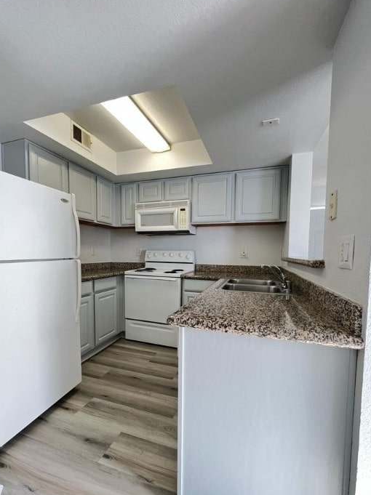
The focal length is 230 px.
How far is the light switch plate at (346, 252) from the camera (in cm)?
84.5
